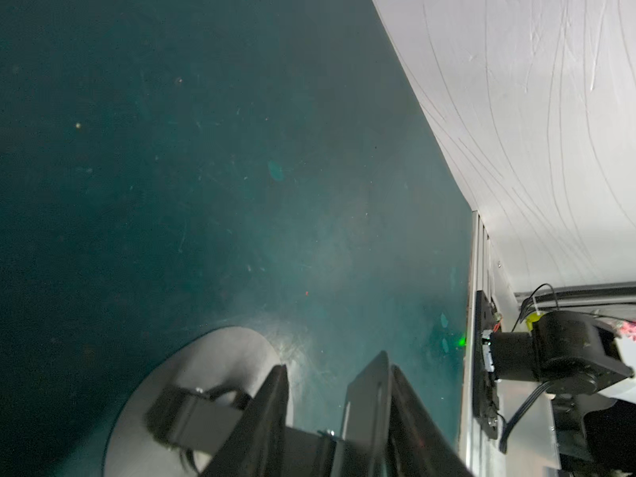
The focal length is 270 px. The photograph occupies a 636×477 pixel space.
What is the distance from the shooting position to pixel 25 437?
9.5 centimetres

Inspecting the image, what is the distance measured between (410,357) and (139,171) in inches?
10.24

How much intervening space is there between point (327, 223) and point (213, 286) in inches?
4.02

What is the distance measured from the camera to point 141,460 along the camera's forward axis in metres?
0.112

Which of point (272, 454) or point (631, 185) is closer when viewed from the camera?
point (272, 454)

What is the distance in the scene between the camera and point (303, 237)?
0.197 meters

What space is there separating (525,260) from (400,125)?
49.6cm

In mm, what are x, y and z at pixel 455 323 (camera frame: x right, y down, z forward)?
(192, 110, 359)

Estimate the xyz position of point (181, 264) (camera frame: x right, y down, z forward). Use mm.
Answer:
(-66, 12, 137)

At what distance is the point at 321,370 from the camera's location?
18.2cm

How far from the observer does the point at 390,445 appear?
0.074m

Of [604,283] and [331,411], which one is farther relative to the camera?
[604,283]

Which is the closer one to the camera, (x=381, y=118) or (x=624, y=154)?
(x=381, y=118)

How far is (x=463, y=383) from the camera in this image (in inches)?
13.25

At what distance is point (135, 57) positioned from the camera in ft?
0.468

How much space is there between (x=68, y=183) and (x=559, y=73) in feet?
1.965

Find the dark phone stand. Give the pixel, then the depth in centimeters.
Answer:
(212, 425), 11.3 centimeters

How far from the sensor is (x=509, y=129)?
0.463 metres
